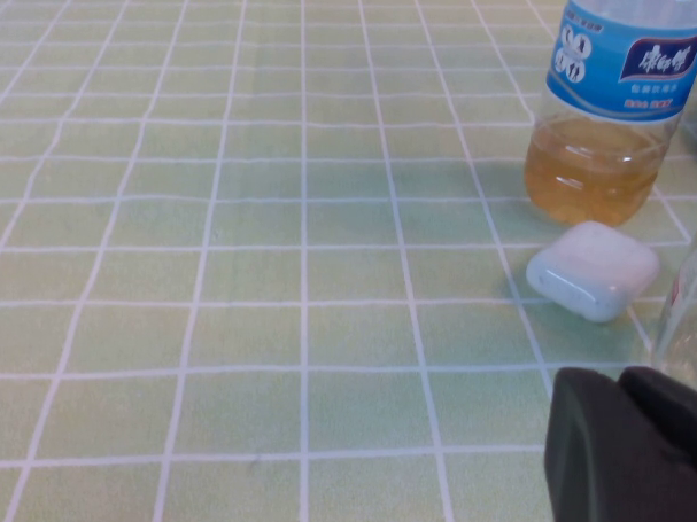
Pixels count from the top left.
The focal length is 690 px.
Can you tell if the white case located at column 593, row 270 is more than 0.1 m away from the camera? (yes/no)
yes
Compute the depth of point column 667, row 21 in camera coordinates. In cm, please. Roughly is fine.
28 cm
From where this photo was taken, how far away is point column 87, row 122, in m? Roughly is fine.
0.42 m
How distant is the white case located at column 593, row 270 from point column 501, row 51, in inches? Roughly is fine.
11 in
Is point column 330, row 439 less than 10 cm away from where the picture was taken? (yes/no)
no
